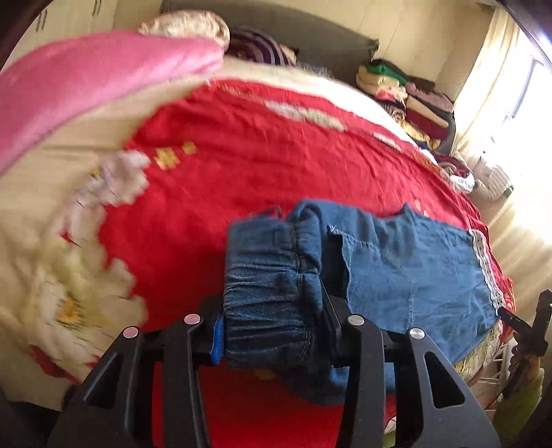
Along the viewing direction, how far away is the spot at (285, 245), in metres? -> approx. 0.110 metres
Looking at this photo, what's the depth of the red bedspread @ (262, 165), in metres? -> approx. 0.252 metres
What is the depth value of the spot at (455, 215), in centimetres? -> approx. 37.9 centimetres
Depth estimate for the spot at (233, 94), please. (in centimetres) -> approx. 41.9 centimetres
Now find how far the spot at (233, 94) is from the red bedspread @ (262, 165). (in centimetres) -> approx. 30.0 centimetres
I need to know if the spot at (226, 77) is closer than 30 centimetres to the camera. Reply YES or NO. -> NO
